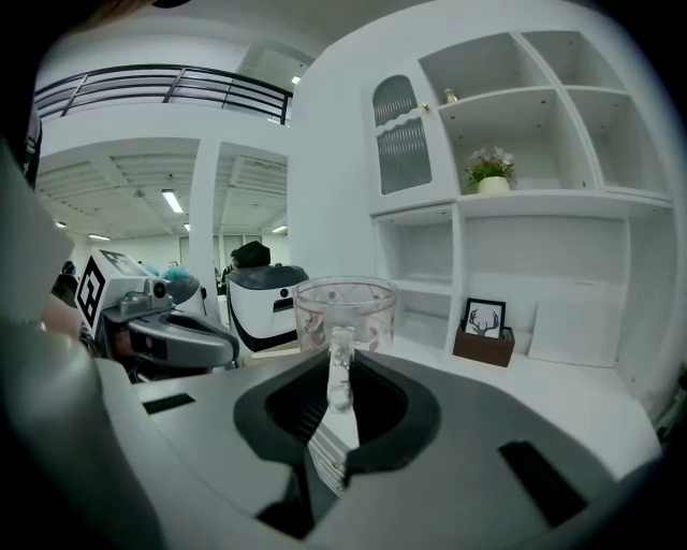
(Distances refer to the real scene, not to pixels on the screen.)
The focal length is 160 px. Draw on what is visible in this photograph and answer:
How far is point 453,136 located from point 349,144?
72.4 cm

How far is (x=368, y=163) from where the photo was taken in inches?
21.63

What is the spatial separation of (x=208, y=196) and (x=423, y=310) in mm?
1904

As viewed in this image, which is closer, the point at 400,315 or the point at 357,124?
the point at 400,315

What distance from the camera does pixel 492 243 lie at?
48.3 centimetres

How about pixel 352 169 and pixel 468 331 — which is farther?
pixel 352 169

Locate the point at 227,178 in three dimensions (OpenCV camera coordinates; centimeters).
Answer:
(-192.7, -153.2, 209.9)

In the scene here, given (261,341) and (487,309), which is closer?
(487,309)

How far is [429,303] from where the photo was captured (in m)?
0.686

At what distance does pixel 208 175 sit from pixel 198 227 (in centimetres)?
50.4

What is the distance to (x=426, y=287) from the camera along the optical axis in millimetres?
469

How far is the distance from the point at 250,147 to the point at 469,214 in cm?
203.4

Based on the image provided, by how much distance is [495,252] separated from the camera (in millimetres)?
478

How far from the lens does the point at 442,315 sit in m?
0.644

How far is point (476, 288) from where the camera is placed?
54.0cm

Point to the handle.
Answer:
(338,372)

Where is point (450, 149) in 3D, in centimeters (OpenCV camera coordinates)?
(31.9, -37.0, 36.9)

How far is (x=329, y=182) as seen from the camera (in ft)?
3.728
